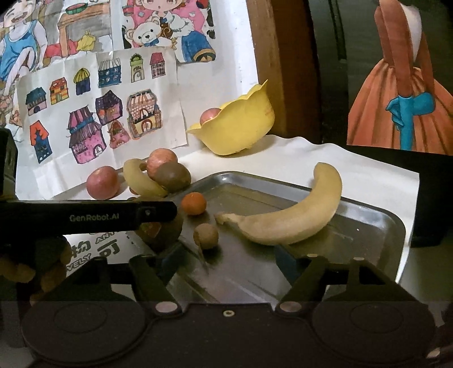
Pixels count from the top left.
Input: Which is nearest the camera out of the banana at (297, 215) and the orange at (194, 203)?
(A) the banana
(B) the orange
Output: (A) the banana
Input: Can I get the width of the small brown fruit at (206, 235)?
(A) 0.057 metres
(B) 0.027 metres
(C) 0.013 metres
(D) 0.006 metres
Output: (B) 0.027 metres
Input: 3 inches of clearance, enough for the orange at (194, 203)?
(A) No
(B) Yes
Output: (B) Yes
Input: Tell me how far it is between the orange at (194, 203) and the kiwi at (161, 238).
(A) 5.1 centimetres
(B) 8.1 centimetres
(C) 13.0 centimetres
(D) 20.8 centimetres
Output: (B) 8.1 centimetres
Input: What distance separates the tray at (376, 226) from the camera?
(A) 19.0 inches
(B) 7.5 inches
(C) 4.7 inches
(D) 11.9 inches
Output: (B) 7.5 inches
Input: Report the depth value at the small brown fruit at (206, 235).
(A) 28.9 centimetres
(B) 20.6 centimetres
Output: (B) 20.6 centimetres
